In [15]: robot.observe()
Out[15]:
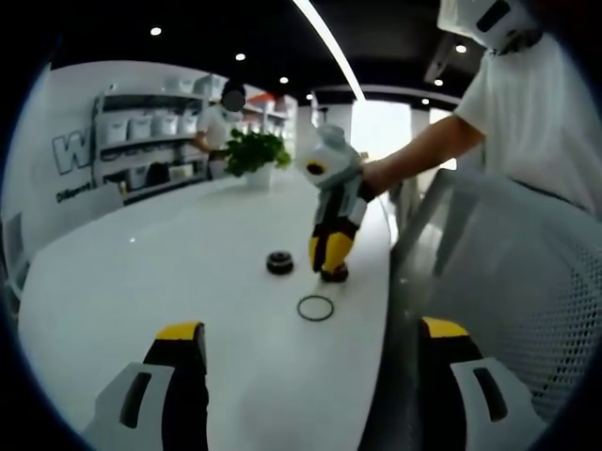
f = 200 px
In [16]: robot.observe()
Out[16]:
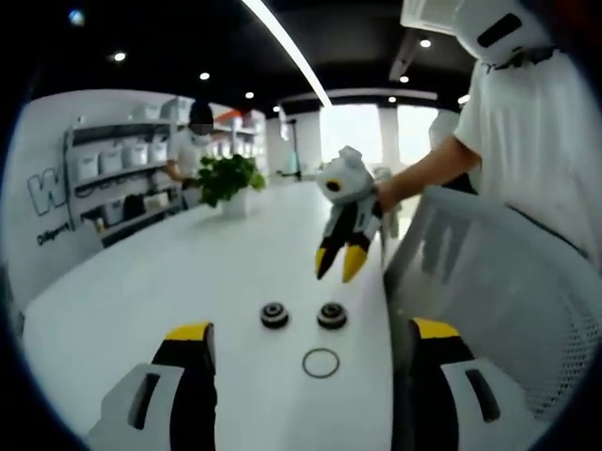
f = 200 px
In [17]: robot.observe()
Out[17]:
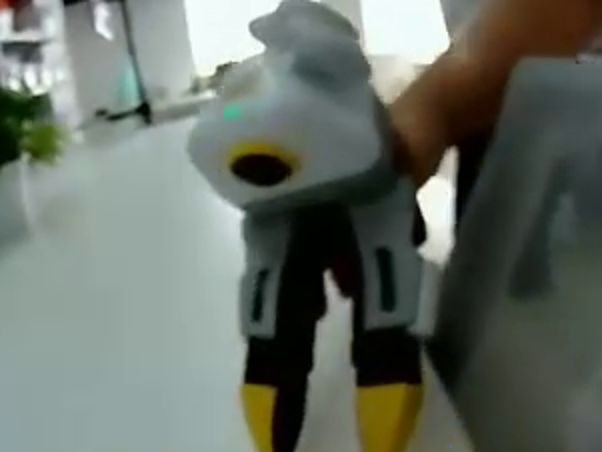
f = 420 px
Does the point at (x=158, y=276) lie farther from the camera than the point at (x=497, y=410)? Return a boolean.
true
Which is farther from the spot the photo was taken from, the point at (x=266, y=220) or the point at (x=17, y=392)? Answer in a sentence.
The point at (x=17, y=392) sits farther back.
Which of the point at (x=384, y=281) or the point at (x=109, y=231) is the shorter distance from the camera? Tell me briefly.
Looks like the point at (x=384, y=281).
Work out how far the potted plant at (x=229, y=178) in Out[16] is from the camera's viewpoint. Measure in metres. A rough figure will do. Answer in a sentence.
I'd estimate 0.80 meters.
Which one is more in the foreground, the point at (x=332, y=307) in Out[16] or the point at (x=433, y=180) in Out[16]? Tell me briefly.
The point at (x=332, y=307) in Out[16], it seems.
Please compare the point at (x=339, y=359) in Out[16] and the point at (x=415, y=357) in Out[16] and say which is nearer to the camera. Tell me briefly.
The point at (x=415, y=357) in Out[16], I think.
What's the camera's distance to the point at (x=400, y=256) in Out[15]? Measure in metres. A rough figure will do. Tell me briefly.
Roughly 0.34 meters from the viewpoint.
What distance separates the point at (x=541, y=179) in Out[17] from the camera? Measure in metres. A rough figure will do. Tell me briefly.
Roughly 0.21 meters.
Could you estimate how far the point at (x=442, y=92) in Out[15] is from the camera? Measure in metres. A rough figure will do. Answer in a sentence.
The point at (x=442, y=92) in Out[15] sits about 2.86 meters away.
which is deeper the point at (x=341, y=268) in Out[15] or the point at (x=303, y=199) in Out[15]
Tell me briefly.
Probably the point at (x=303, y=199) in Out[15].
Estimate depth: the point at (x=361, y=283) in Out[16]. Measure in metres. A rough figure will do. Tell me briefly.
Somewhere near 0.35 meters.
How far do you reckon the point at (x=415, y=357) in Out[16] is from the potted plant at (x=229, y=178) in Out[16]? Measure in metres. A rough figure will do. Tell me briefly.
~0.87 meters
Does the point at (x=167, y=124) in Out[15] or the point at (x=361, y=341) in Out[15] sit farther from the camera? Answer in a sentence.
The point at (x=167, y=124) in Out[15] is the farther one.
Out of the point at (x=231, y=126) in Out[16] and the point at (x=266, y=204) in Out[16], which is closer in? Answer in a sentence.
The point at (x=266, y=204) in Out[16] is the nearer one.
